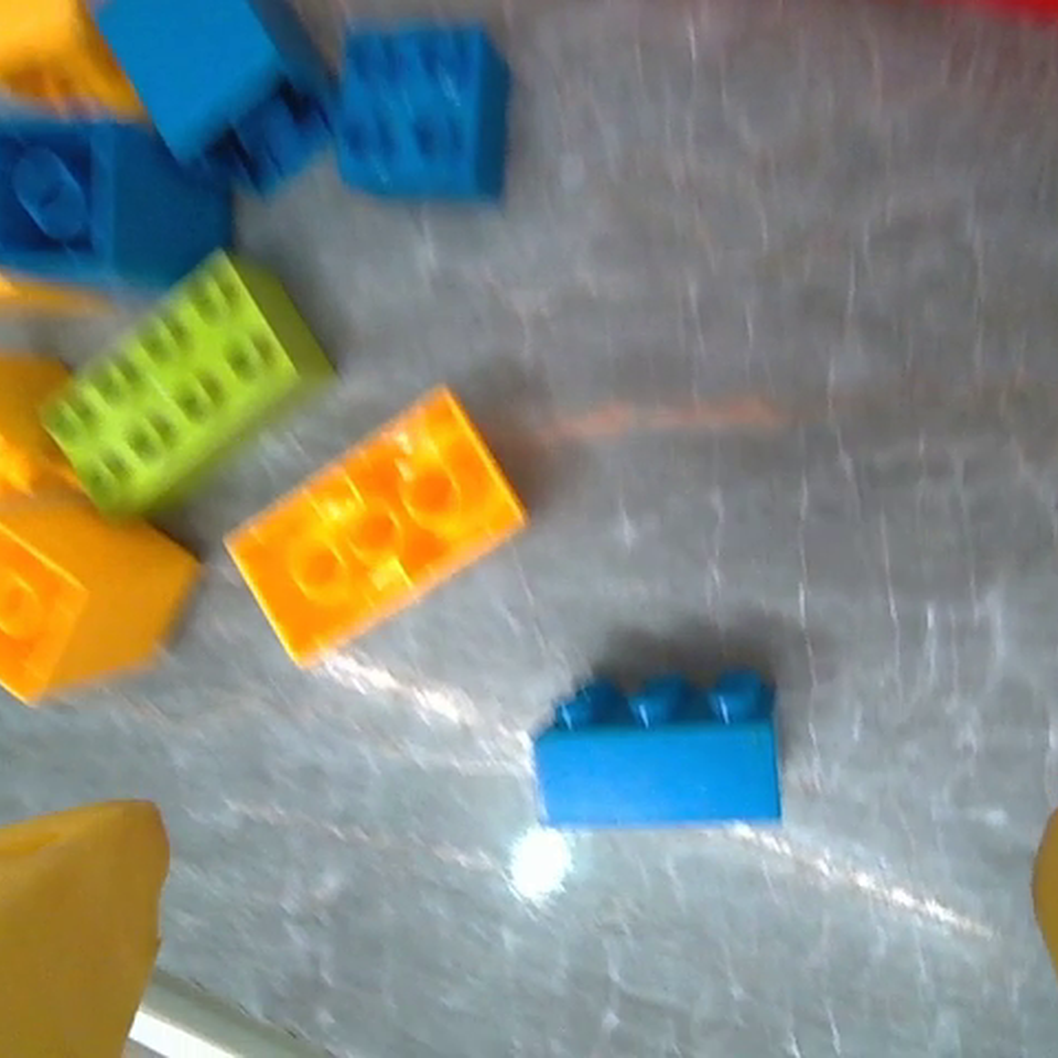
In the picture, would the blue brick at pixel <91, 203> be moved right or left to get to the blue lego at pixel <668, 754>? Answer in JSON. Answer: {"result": "right"}
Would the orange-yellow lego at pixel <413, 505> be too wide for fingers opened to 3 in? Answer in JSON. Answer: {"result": false}
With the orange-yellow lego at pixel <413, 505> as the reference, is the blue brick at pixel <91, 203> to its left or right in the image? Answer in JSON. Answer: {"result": "left"}
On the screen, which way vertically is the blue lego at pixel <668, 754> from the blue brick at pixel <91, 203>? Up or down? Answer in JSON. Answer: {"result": "down"}
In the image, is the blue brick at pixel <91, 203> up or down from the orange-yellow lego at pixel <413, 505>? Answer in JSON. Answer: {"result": "up"}
